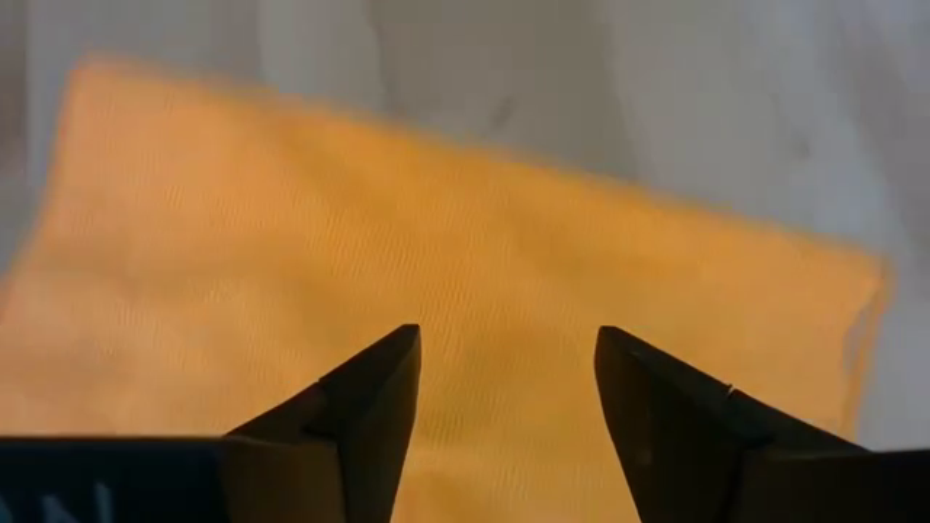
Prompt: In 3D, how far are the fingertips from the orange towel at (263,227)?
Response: 11.5 centimetres

